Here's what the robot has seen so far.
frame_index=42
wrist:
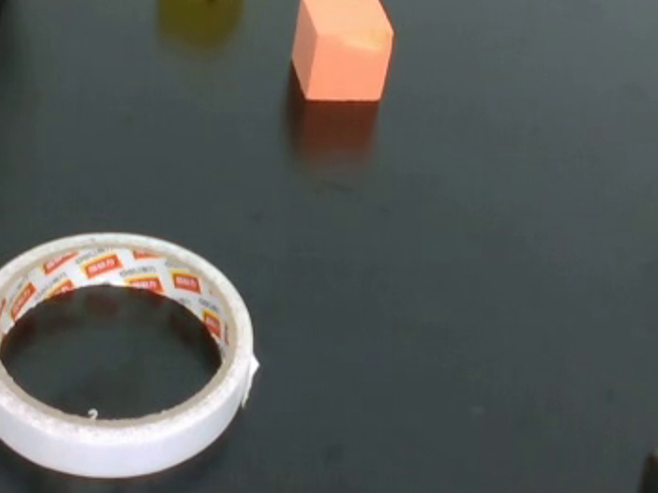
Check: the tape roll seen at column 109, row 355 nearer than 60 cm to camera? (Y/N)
Y
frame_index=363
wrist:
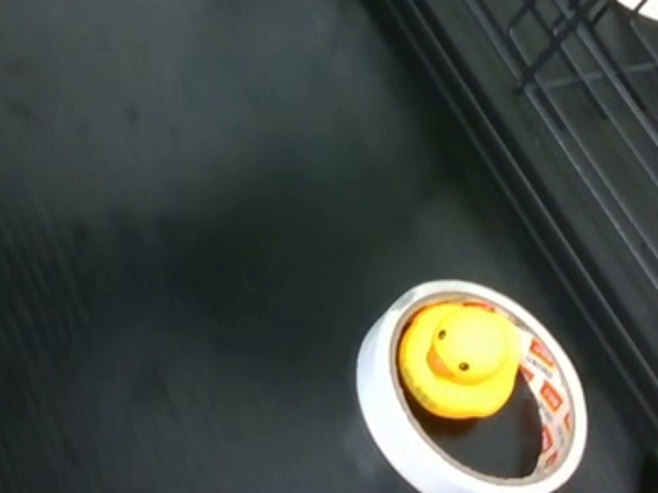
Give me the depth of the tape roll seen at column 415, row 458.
43.2 cm
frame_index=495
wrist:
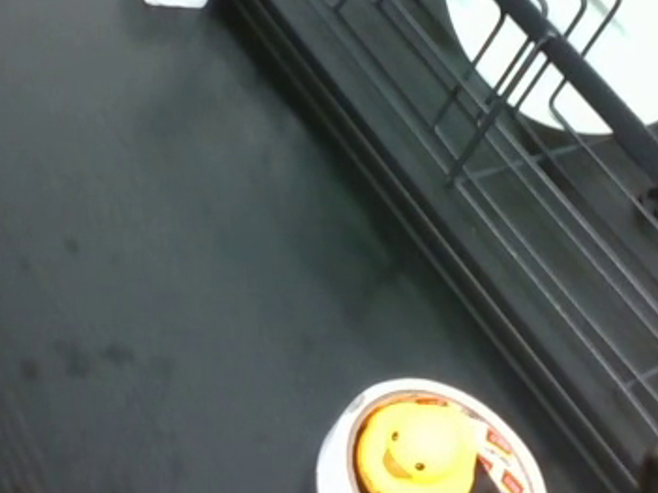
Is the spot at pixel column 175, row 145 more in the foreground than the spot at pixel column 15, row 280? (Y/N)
N
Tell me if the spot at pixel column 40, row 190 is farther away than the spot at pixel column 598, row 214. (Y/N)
N
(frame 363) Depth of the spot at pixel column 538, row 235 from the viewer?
53.7 cm
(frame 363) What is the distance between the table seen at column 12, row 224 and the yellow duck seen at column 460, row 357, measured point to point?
17.6 cm
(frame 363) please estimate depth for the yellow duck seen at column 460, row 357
43.8 cm
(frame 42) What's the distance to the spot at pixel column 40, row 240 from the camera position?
44.3 cm
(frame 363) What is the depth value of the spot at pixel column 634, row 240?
54.9 cm
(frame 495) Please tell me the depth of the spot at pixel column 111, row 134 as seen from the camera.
52.5 cm
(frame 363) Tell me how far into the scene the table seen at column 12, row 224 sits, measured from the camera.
41.6 cm
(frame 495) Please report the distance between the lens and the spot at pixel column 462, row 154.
55.5 cm
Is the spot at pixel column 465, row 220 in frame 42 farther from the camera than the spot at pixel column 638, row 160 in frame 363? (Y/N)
N
